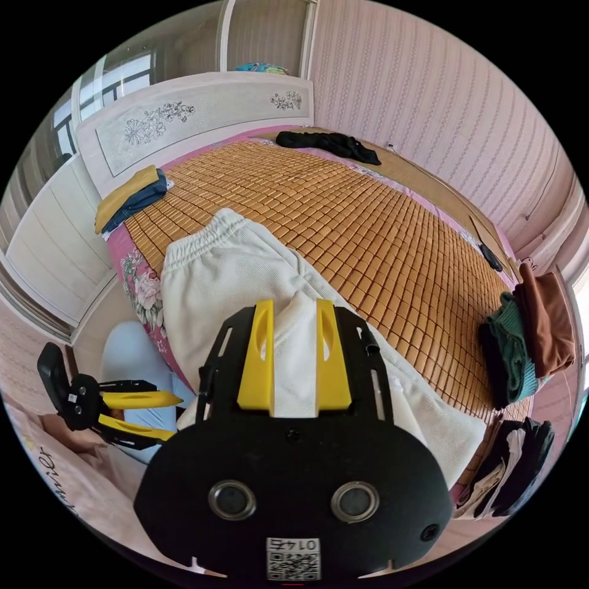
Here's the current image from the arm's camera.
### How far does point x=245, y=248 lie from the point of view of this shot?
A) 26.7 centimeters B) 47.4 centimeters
A) 26.7 centimeters

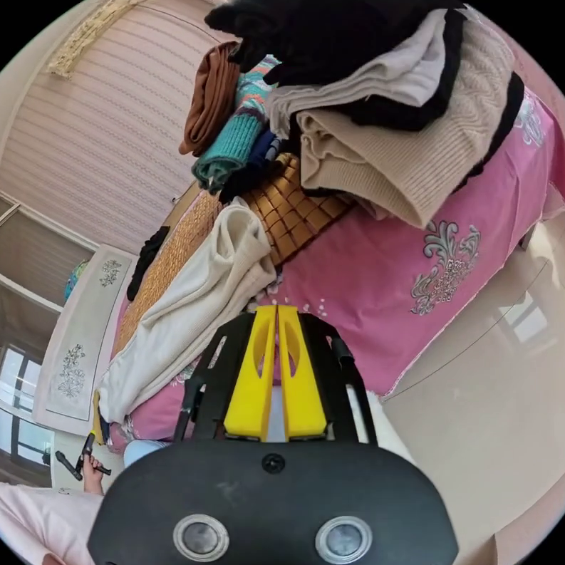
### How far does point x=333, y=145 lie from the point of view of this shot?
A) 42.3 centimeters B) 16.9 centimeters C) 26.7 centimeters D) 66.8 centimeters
B) 16.9 centimeters

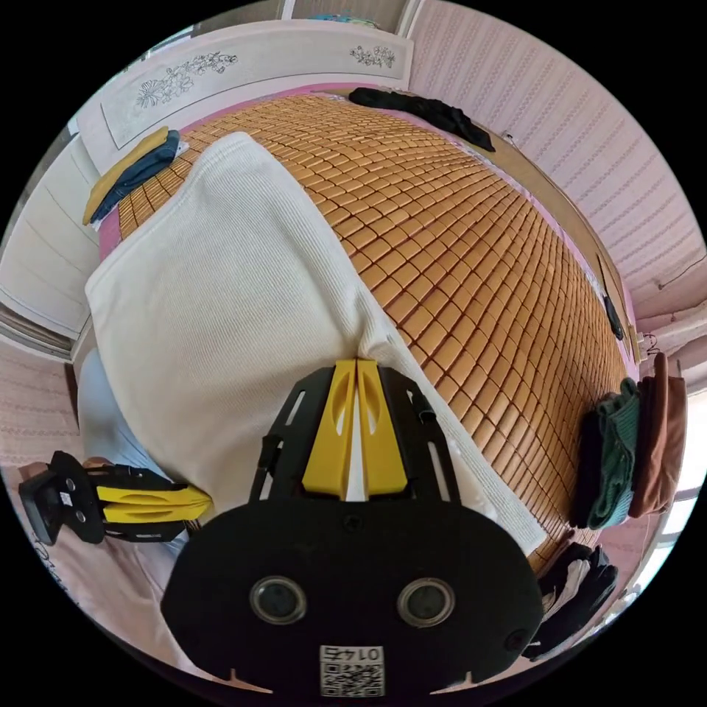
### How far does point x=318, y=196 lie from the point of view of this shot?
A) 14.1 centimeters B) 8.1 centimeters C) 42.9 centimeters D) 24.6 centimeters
D) 24.6 centimeters

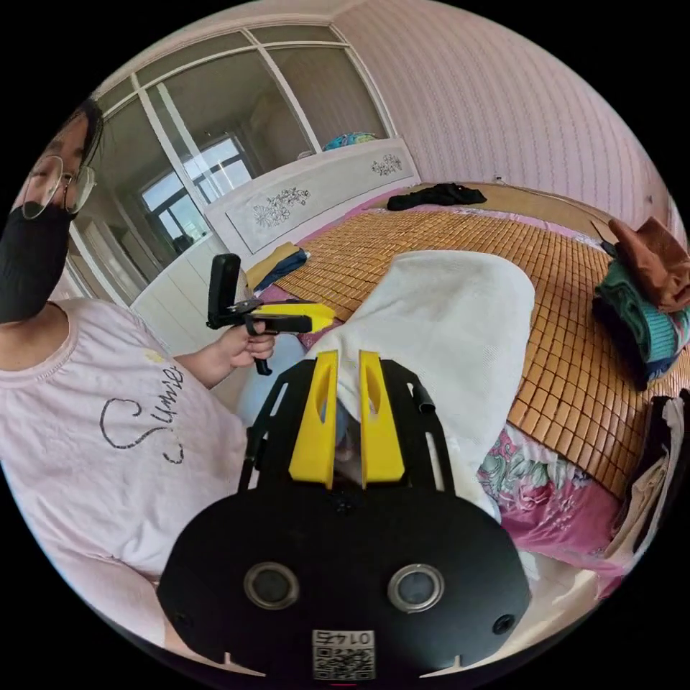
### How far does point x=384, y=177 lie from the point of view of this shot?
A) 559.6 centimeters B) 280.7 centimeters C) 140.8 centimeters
C) 140.8 centimeters

